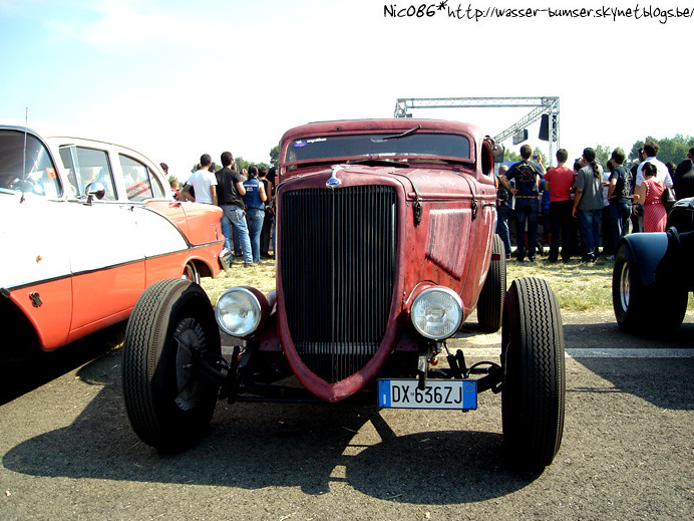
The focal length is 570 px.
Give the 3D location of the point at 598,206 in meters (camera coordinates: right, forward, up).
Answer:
(4.36, 9.96, 0.94)

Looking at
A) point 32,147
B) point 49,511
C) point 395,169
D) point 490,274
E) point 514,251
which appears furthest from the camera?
point 514,251

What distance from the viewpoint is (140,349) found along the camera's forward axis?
299 cm

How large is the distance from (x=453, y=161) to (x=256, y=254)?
7.41 m

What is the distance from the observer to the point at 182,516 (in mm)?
2492

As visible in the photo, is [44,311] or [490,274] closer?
[44,311]

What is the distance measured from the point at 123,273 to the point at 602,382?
3.80m

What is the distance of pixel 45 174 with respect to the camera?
4.29 meters

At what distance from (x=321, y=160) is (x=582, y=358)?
269 cm

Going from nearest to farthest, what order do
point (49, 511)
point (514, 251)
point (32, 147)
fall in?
point (49, 511) → point (32, 147) → point (514, 251)

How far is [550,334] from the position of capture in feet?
9.13

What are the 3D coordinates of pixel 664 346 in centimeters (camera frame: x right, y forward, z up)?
(279, 506, -76)

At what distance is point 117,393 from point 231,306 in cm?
169

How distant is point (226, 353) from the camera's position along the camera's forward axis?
5.13m

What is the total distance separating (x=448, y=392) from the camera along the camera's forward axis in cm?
279

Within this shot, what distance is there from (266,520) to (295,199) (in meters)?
1.54

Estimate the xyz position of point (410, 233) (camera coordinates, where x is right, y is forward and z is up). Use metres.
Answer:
(0.34, 3.02, 0.14)

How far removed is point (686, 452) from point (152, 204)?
466 centimetres

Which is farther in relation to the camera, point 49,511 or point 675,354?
point 675,354

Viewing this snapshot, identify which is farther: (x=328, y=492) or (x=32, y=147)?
(x=32, y=147)

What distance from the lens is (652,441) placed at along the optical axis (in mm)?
3121

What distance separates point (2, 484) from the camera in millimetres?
2814

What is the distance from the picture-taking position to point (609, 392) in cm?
393
